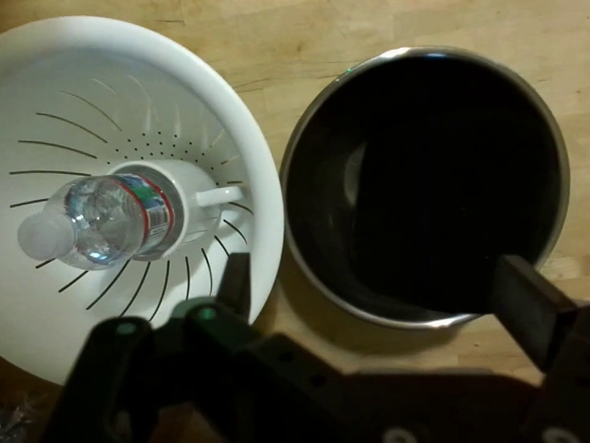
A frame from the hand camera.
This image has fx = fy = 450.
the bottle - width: 6.2 centimeters
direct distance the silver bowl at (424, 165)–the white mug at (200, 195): 19.0 centimeters
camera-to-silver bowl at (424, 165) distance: 38.1 centimeters
